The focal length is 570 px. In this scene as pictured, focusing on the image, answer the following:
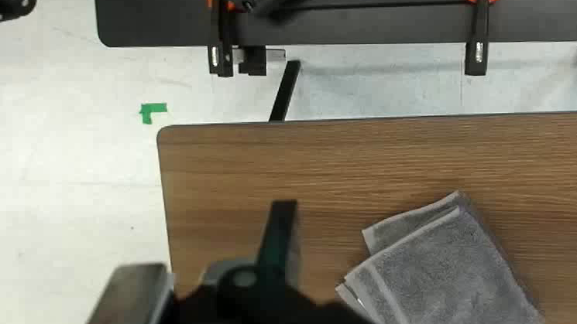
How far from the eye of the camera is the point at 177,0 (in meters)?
0.663

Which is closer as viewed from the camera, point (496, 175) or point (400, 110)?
point (496, 175)

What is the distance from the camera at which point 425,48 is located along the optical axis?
128.8 centimetres

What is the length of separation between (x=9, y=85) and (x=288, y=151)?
126.2 cm

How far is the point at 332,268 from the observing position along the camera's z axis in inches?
27.32

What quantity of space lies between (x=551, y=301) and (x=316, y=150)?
32.3 centimetres

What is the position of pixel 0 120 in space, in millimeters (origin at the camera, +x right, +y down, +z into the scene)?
(-793, -117, 1704)

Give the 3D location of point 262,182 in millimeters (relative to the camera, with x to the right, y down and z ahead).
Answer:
(-29, 24, 700)

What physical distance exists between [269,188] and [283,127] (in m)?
0.078

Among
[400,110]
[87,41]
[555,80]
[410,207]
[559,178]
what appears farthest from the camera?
[87,41]

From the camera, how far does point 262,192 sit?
703mm

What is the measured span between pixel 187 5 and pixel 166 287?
1.930ft

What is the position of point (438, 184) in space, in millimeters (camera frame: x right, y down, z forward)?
(171, 26, 632)

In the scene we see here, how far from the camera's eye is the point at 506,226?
2.023 ft

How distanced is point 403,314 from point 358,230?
111 millimetres

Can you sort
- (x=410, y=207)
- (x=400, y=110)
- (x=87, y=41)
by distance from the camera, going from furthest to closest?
1. (x=87, y=41)
2. (x=400, y=110)
3. (x=410, y=207)

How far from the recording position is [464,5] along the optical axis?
57.7 cm

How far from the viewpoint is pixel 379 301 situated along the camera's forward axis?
26.23 inches

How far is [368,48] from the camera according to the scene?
1333 mm

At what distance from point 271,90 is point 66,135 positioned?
2.002 feet

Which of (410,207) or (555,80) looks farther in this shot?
(555,80)

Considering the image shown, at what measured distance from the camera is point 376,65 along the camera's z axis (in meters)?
1.333

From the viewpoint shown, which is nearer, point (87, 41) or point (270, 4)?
point (270, 4)
